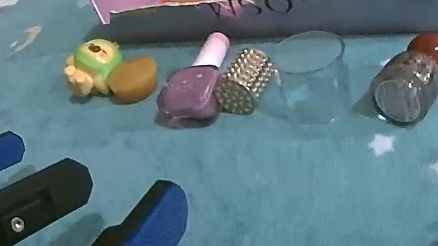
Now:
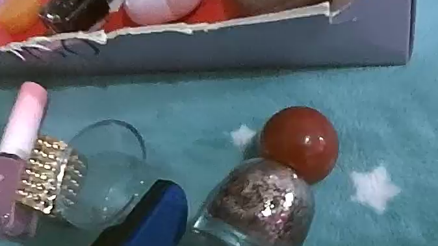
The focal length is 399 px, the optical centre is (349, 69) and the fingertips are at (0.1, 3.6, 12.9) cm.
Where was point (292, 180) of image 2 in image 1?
[431, 60]
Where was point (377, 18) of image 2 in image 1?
out of view
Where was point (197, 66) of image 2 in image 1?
[350, 29]
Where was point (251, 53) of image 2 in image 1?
[392, 17]
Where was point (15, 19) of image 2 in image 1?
[194, 0]
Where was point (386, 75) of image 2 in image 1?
out of view
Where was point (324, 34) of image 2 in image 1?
out of view
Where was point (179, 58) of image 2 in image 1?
[342, 19]
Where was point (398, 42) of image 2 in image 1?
out of view
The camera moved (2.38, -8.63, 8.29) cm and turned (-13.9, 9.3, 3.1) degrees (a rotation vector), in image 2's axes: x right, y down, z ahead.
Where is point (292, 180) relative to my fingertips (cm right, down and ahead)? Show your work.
Same point in image 1: (431, 60)
Lens distortion: small
Without the rotation = (431, 60) rotated by (13.9, -9.3, -3.1) degrees = (363, -41)
Parallax in y = -41 - 180 = -221 px
Pixels from centre = -41 - 69 = -110 px
Depth = (focal length * move down - pixels from centre * move ahead) / parallax = (399 * (-8.63) - (-110) * 8.29) / (-221) = (-3443.37 - (-911.9)) / (-221) = -2531.47 / (-221) = 11.5 cm
Right of the camera = (x - centre x) * depth / focal length = (292 - 349) * 11.5 / 399 = -1.6 cm
Down from the camera = (y - centre y) * depth / focal length = (180 - 69) * 11.5 / 399 = 3.2 cm
From the fingertips = (right, down, depth) - fingertips = (-1.6, 3.2, 11.5) - (0.1, 3.6, 12.9) = (-1.7, -0.4, -1.4) cm
Between the fingers? yes
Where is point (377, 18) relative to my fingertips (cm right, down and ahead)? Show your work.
Same point in image 1: out of view, so can't triangulate
Depth by eye: about 13.7 cm
Right of the camera = (x - centre x) * depth / focal length = (377 - 349) * 13.7 / 399 = 1.0 cm
Down from the camera = (y - centre y) * depth / focal length = (18 - 69) * 13.7 / 399 = -1.8 cm
From the fingertips = (right, down, depth) - fingertips = (1.0, -1.8, 13.7) - (0.1, 3.6, 12.9) = (0.9, -5.4, 0.8) cm
Between the fingers? no
